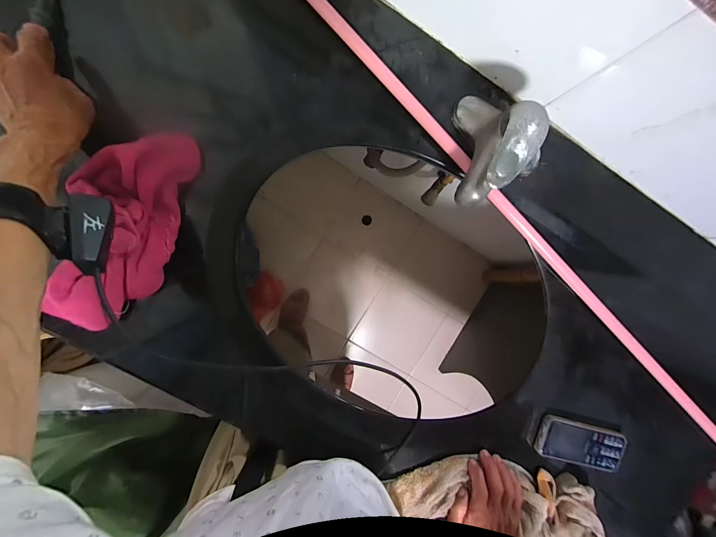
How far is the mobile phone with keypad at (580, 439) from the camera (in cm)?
45.5
